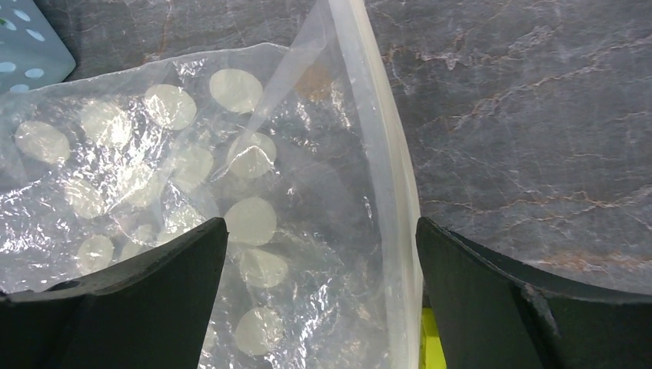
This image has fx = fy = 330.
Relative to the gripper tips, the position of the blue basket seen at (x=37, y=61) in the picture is higher.
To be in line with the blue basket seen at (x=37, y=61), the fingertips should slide 0.167 m to the left.
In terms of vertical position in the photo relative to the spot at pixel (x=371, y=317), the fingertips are further up.
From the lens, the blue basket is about 0.193 m away.
